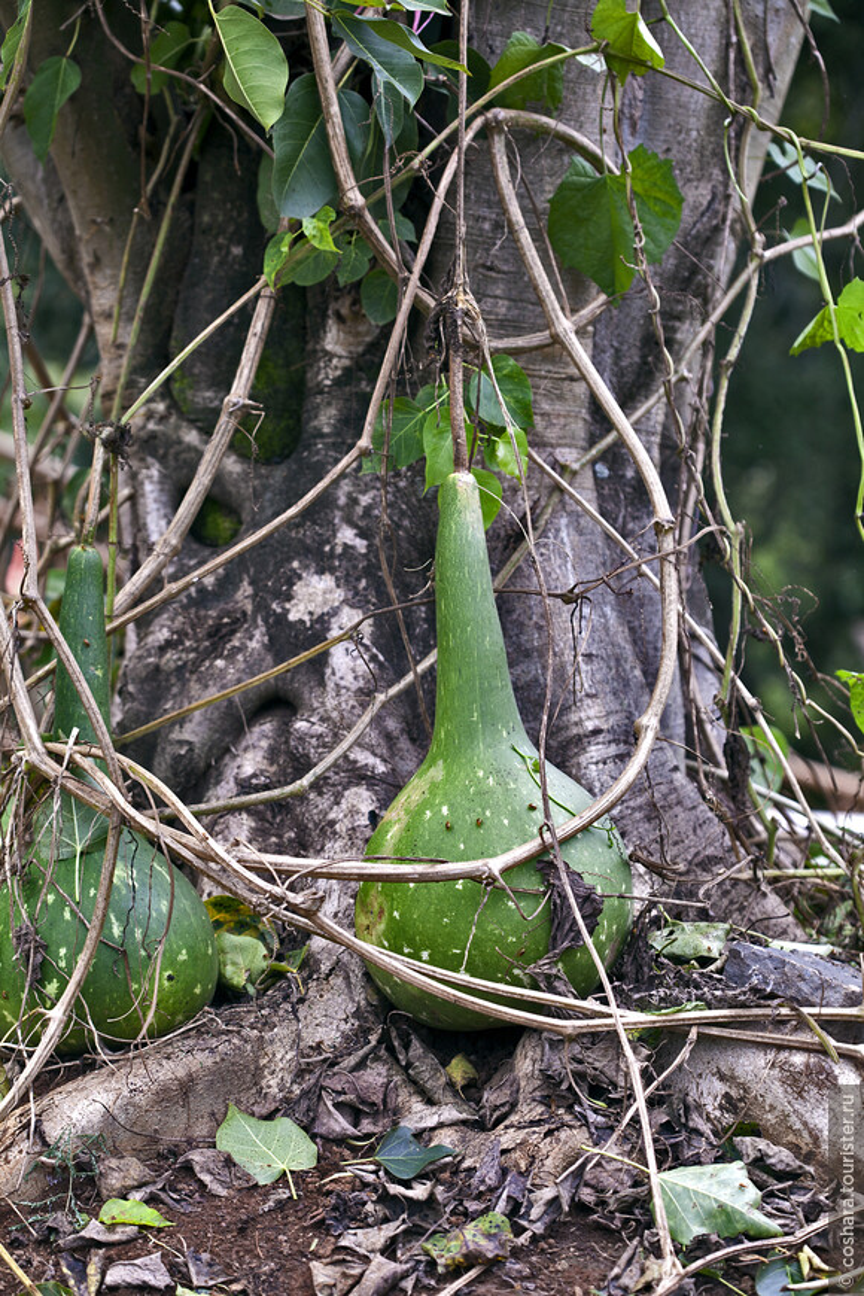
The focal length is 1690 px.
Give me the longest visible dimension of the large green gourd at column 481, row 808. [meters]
0.41 m
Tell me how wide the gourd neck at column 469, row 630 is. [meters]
0.05 m
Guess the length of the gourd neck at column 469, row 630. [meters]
0.21 m
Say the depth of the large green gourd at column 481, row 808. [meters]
1.24 m
